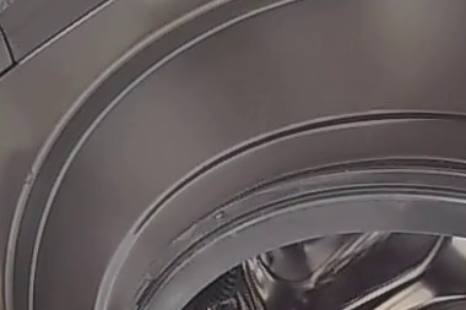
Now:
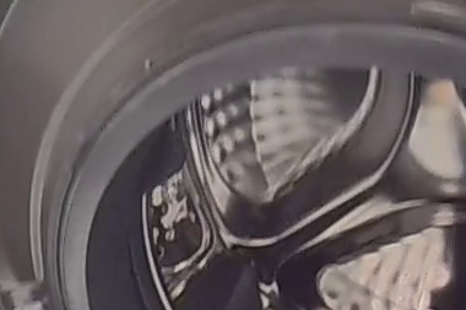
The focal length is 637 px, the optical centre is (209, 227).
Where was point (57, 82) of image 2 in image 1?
[123, 218]
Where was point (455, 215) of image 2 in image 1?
out of view
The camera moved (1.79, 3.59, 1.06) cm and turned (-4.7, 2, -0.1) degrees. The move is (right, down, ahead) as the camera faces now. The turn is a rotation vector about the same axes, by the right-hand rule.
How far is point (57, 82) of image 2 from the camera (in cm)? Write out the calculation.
Match in image 1: (123, 218)
Lens distortion: too large to triangulate
Depth by eye ≈ 26.9 cm
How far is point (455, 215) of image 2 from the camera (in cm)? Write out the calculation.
Match in image 1: out of view, so can't triangulate
Depth by eye ≈ 51.7 cm
